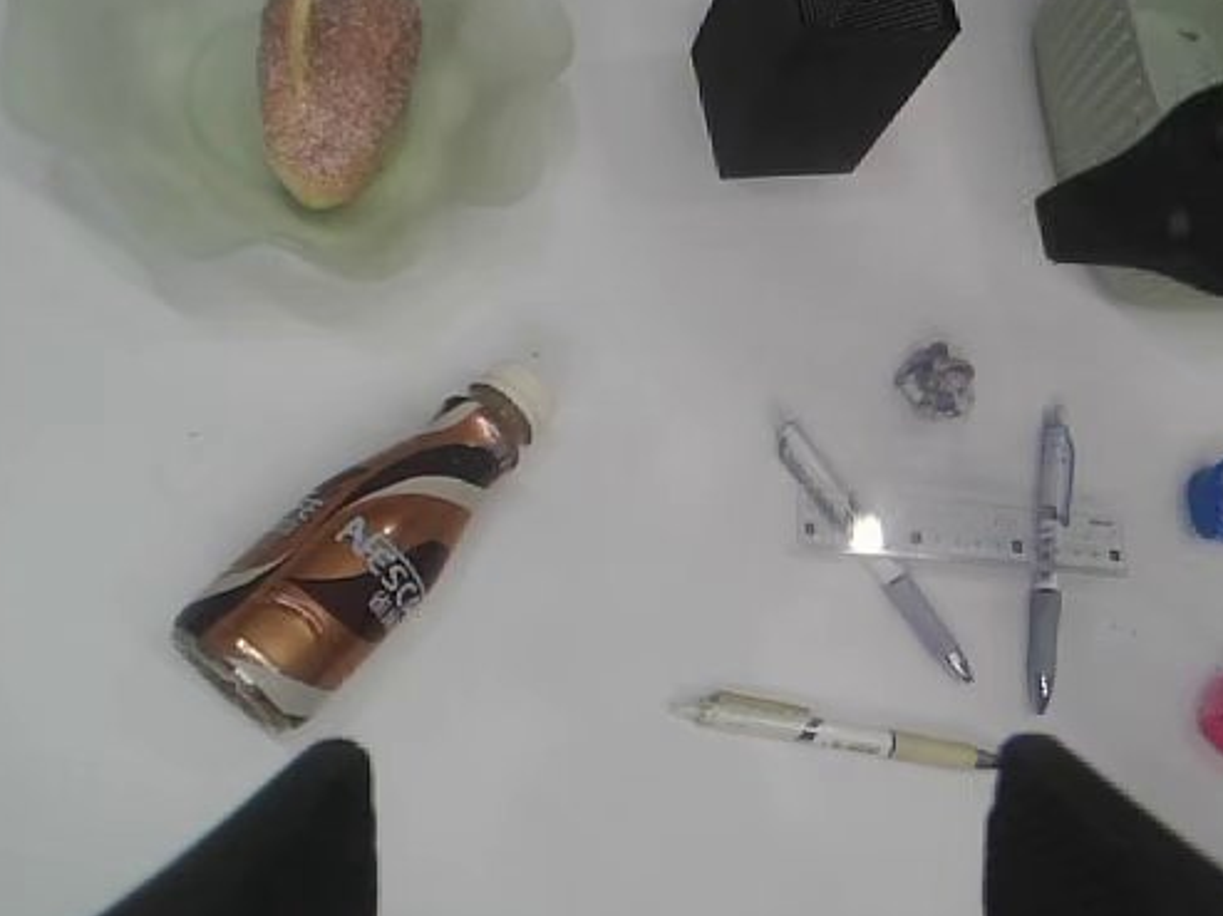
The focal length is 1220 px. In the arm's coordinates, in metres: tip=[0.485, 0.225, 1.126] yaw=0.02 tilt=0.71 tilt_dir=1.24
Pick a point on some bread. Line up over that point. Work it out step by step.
Bread: at (343, 21)
Where the gripper would land: (396, 858)
Gap right in the image ≈ -0.046 m
Gap up in the image ≈ 0.311 m
Image right, in the arm's axes = (cos(yaw), sin(yaw)) = (cos(0.02), sin(0.02)) = (1.000, 0.020)
Image up, in the arm's axes = (-sin(yaw), cos(yaw)) = (-0.020, 1.000)
Move = gap right · image right + gap up · image up = -0.046 · (1.000, 0.020) + 0.311 · (-0.020, 1.000) = (-0.052, 0.310) m
Target = tip + move = (0.485, 0.225) + (-0.052, 0.310) = (0.433, 0.535) m
Length of the move = √((-0.052)² + 0.310²) = 0.314 m
Lined up before moving (within 0.02 m)? 0.314 ≥ 0.02, so no
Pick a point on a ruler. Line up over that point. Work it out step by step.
Ruler: at (911, 529)
Where the gripper would land: (396, 858)
Gap right in the image ≈ 0.216 m
Gap up in the image ≈ 0.143 m
Image right, in the arm's axes = (cos(yaw), sin(yaw)) = (cos(0.02), sin(0.02)) = (1.000, 0.020)
Image up, in the arm's axes = (-sin(yaw), cos(yaw)) = (-0.020, 1.000)
Move = gap right · image right + gap up · image up = 0.216 · (1.000, 0.020) + 0.143 · (-0.020, 1.000) = (0.213, 0.147) m
Target = tip + move = (0.485, 0.225) + (0.213, 0.147) = (0.698, 0.372) m
Length of the move = √(0.213² + 0.147²) = 0.259 m
Lined up before moving (within 0.02 m)? 0.259 ≥ 0.02, so no
